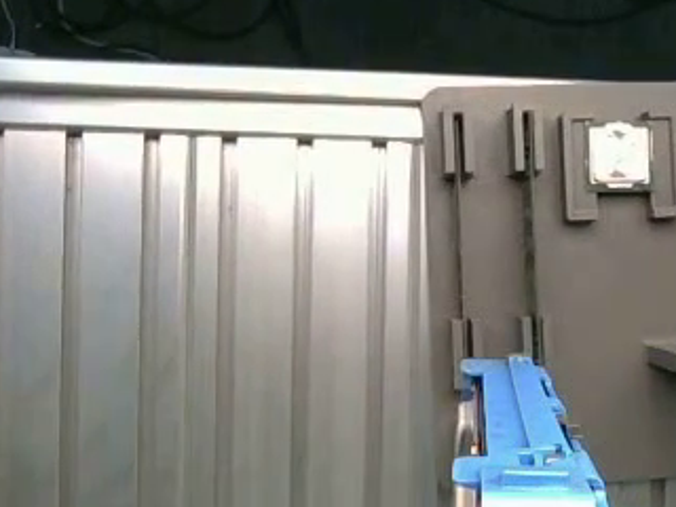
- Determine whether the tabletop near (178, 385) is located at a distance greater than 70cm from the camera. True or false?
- False.
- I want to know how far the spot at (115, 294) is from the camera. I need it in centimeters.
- 45.9cm.
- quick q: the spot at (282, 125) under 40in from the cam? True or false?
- True.
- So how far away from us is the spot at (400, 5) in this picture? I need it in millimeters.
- 1243mm.
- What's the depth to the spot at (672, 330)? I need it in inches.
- 17.1in.
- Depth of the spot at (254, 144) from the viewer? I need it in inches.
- 18.0in.
